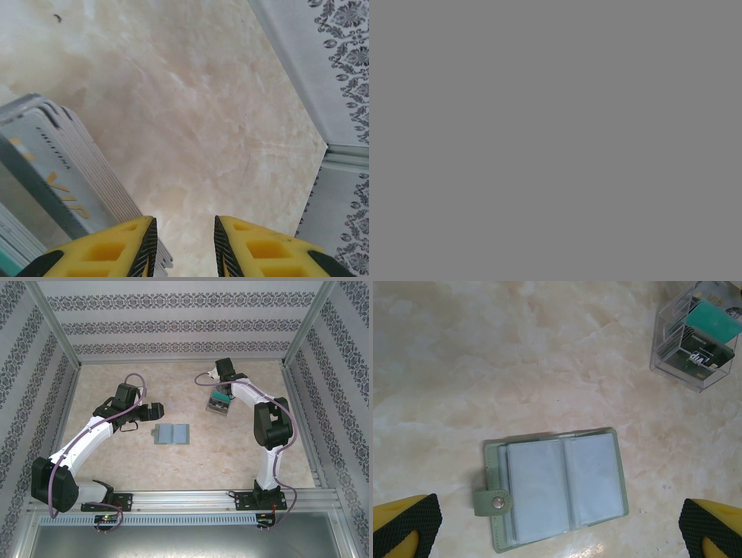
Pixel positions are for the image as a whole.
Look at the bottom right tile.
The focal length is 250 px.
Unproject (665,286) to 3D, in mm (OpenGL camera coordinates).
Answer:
(173, 211, -388)

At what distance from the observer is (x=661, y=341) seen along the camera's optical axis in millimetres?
354

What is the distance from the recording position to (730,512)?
0.08 meters

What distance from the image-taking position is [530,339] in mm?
279

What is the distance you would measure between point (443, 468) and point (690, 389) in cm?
35.7

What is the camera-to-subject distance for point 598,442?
0.29 metres

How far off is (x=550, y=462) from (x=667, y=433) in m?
0.18

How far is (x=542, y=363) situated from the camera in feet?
0.93

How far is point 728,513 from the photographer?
7.7 cm

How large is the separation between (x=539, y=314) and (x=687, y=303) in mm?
200

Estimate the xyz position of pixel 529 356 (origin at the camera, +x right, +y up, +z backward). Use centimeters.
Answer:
(-3.1, 7.0, -27.6)

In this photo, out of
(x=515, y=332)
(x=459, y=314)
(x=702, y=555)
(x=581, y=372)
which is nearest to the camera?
(x=702, y=555)

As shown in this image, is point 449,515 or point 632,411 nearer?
point 449,515

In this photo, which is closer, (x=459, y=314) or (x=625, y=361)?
(x=459, y=314)

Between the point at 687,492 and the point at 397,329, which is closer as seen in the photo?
the point at 397,329

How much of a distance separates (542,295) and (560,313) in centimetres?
2.9

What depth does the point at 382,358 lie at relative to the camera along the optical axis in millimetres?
218

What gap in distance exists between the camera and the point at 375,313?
0.22m

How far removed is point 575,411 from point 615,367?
3.39 inches

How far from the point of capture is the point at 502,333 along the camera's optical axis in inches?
10.51

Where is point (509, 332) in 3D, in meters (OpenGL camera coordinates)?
(-0.053, 0.096, -0.270)

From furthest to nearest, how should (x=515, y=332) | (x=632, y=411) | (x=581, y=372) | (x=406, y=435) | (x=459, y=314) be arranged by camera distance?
(x=632, y=411)
(x=581, y=372)
(x=515, y=332)
(x=459, y=314)
(x=406, y=435)

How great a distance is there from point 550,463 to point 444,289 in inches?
8.18
